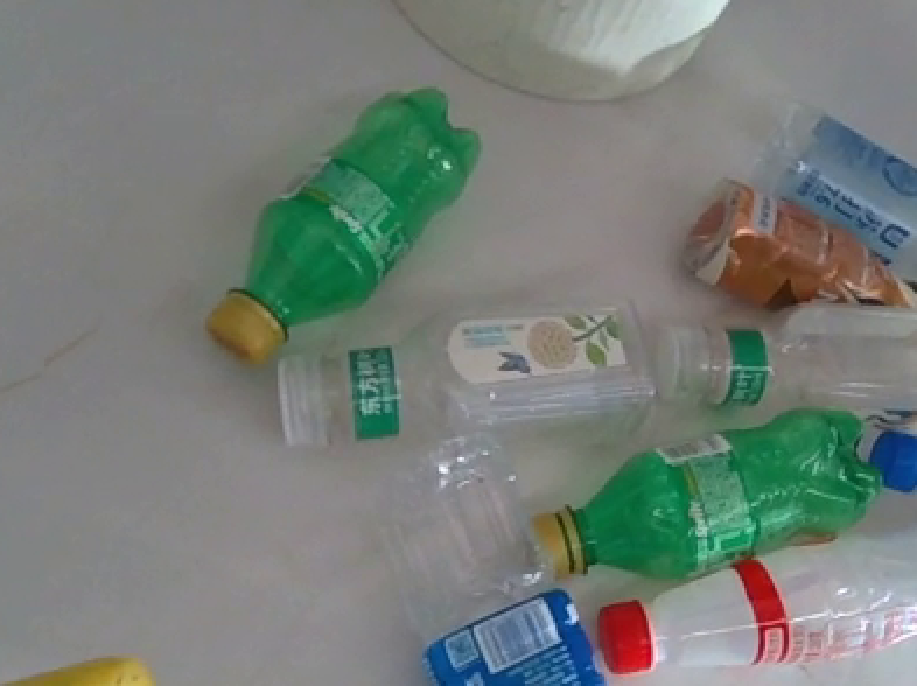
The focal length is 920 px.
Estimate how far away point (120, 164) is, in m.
0.444
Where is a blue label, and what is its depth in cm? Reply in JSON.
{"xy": [512, 673], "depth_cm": 33.7}
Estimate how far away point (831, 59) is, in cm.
63.6
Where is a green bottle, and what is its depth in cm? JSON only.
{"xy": [330, 236], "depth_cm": 39.7}
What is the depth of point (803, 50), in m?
0.632
